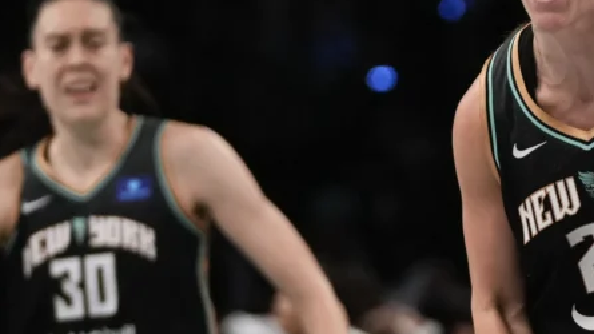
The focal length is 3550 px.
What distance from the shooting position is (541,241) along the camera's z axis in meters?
7.07

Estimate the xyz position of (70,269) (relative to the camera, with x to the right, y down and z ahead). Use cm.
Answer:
(-63, 28, 986)

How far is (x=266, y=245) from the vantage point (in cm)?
988

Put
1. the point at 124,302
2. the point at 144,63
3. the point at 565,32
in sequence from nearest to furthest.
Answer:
the point at 565,32, the point at 124,302, the point at 144,63

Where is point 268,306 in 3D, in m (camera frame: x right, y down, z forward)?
(-0.15, 0.76, 19.29)

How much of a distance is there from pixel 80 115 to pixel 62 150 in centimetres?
24

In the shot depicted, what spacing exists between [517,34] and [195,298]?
9.27 feet

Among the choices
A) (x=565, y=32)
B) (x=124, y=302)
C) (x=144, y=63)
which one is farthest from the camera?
(x=144, y=63)

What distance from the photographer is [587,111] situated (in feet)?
23.2

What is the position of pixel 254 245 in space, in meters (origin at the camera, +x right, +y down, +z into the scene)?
(-0.12, 0.22, 9.89)

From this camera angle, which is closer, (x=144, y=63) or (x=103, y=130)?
(x=103, y=130)

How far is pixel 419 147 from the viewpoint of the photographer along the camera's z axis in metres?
20.6

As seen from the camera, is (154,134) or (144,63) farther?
(144,63)

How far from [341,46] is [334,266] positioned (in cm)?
395

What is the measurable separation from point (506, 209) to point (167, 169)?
2938mm

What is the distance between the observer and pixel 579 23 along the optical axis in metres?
6.93

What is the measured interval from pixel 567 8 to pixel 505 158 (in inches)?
17.2

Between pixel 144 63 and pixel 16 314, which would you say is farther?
pixel 144 63

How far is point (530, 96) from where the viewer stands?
7152 mm

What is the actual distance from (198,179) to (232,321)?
5401 millimetres

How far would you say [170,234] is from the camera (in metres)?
9.97

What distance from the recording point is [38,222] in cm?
1005

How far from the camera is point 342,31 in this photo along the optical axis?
66.8ft
